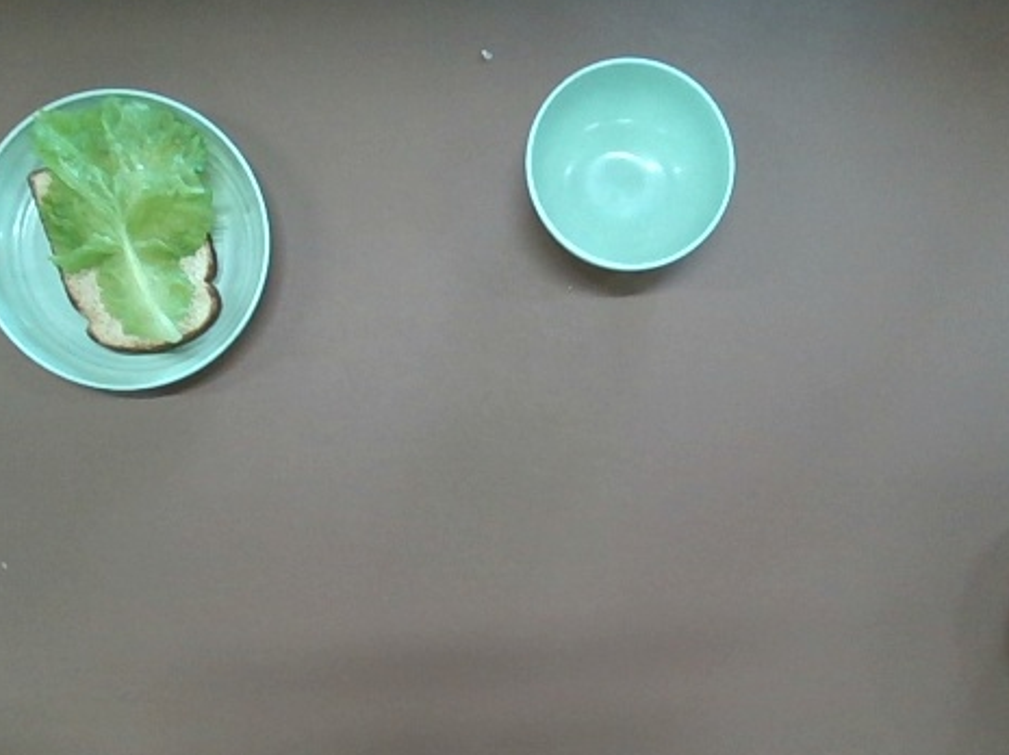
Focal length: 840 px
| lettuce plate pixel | x=120, y=237 |
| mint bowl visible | Yes. |
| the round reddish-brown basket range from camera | Can't see any round reddish-brown basket. |
